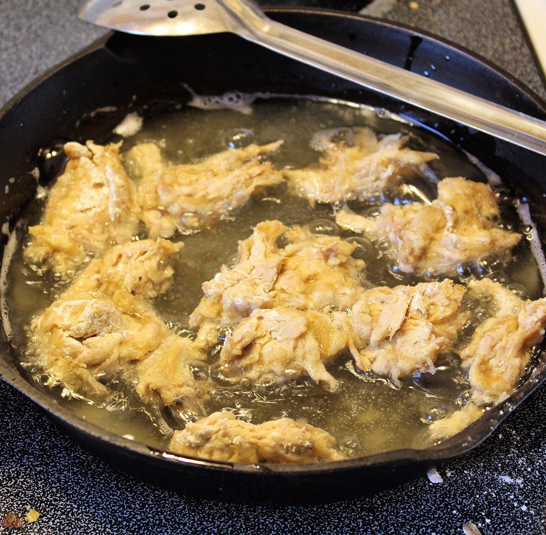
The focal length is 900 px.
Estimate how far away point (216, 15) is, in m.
0.476
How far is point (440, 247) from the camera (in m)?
0.428
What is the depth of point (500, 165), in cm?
47.0
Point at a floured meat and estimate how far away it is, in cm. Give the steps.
Pixel: (440, 228)
Edges: (342, 226), (519, 234)
Size in the image = √((519 − 342)² + (234 − 226)²) = 177 px
Physical size ≈ 8.5 cm
Depth = focal length × physical size ÷ size in the image = 900 × 8.5 ÷ 177 = 43.2 cm
